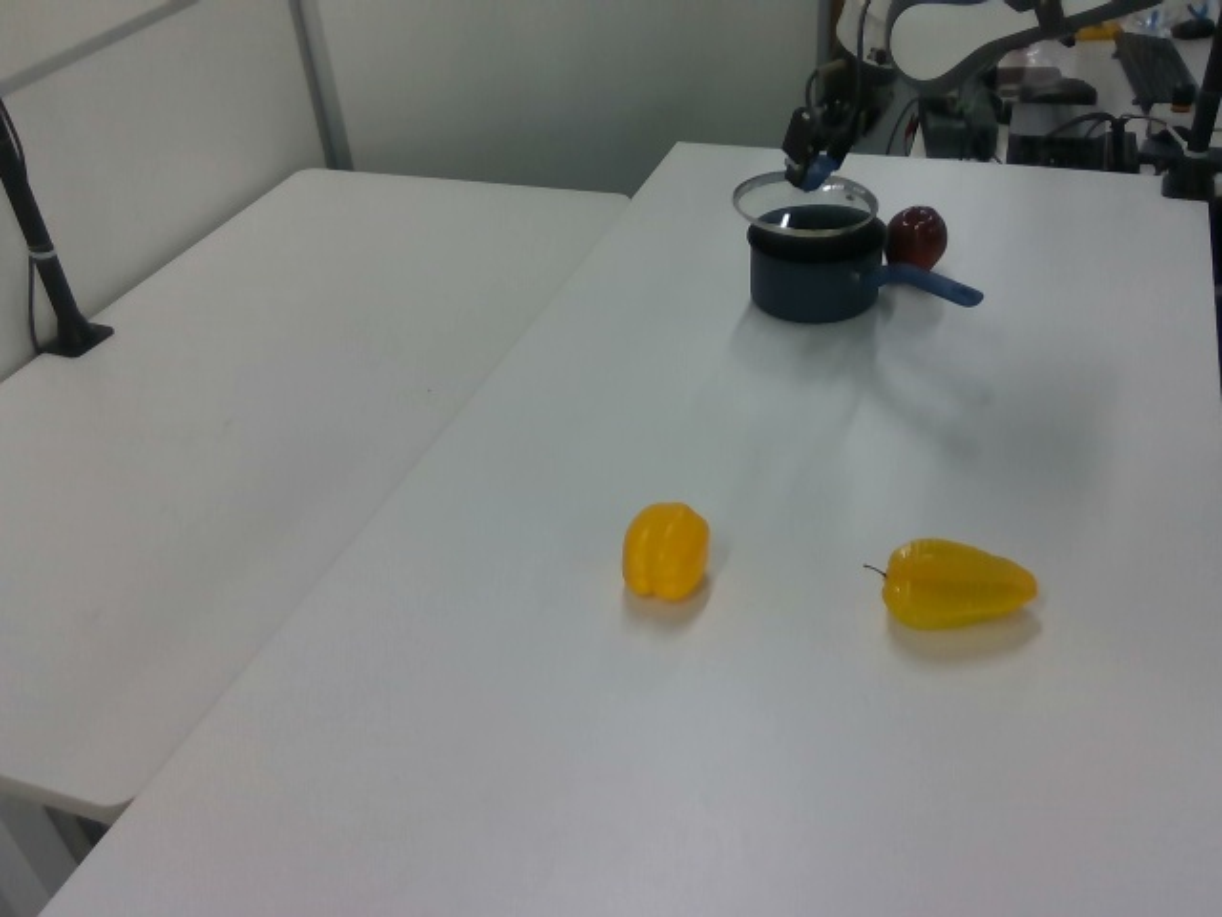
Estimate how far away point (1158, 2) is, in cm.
93.0
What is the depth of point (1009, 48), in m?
1.00
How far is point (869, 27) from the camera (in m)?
1.15
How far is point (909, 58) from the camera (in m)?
1.04
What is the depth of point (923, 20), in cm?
102.1
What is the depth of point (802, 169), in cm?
131.1
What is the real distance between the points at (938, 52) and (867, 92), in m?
0.19
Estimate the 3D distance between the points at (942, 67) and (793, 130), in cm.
24.5
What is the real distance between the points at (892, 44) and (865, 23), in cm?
11.7
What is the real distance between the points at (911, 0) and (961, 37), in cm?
5.7
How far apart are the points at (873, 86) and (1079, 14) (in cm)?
28.0
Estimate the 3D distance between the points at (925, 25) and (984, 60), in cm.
6.0
